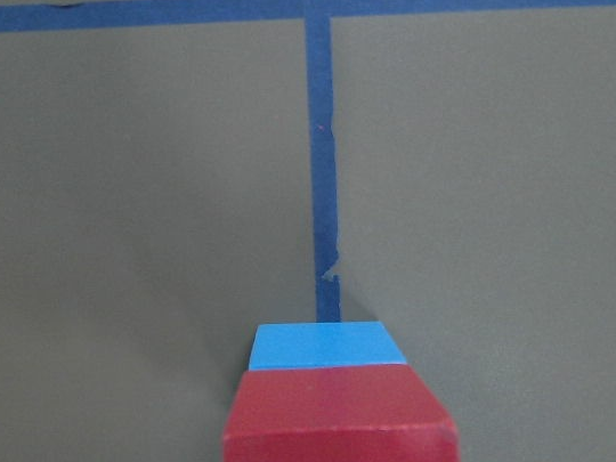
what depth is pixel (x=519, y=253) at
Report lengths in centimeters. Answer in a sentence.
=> The depth of pixel (x=519, y=253) is 21.5 centimeters.
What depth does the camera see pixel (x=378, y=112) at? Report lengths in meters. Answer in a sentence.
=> The distance between the lens and pixel (x=378, y=112) is 0.207 meters.
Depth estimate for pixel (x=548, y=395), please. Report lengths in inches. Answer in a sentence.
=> Pixel (x=548, y=395) sits 8.7 inches from the camera.
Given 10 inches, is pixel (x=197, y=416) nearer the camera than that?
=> Yes.
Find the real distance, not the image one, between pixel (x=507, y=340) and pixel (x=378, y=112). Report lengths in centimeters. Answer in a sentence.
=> The Euclidean distance from pixel (x=507, y=340) to pixel (x=378, y=112) measures 10.6 centimeters.
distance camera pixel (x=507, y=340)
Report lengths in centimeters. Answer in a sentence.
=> The z-distance from the camera to pixel (x=507, y=340) is 21.8 centimeters.
